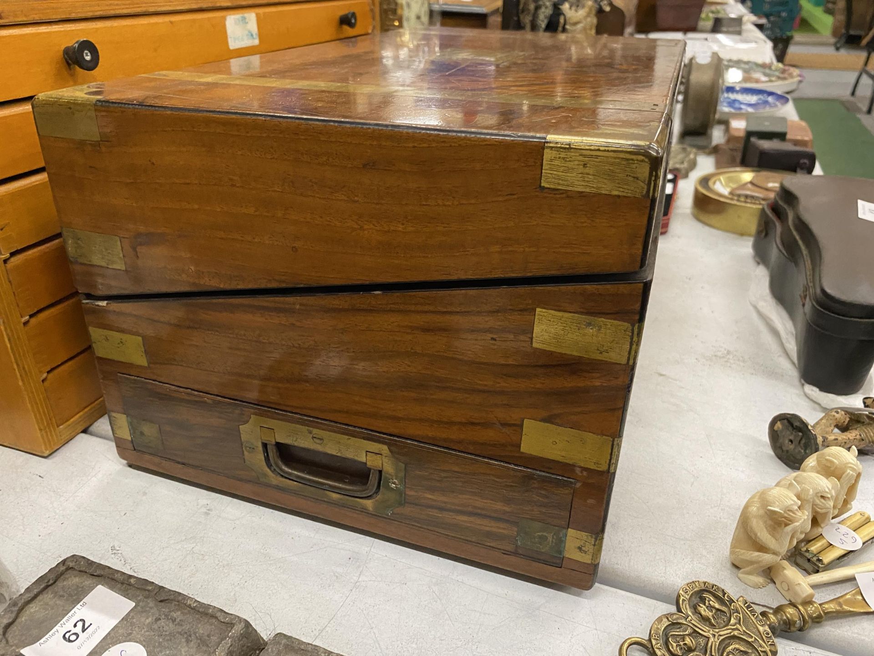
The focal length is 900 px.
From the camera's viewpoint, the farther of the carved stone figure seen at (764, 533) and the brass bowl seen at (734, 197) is the brass bowl.
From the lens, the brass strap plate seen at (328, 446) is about 40.9 cm away.
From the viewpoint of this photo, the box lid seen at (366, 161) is 34.2 cm away.
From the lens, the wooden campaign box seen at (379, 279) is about 36.2 cm away.
